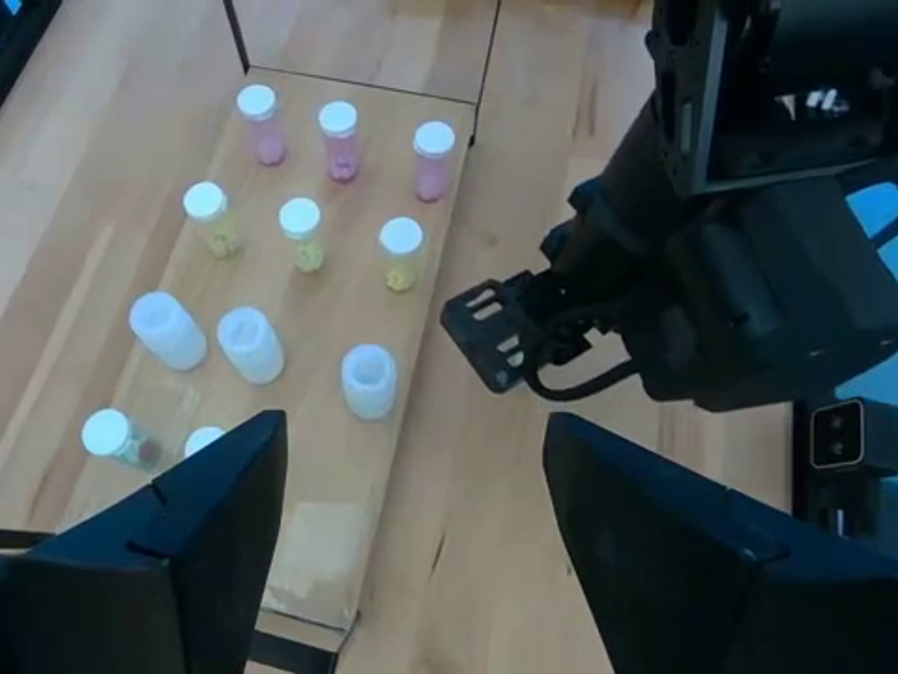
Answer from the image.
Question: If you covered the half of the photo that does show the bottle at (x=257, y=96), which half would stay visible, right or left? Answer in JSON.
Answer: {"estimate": "right"}

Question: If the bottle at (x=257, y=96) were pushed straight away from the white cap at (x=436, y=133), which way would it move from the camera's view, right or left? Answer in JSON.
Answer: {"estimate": "left"}

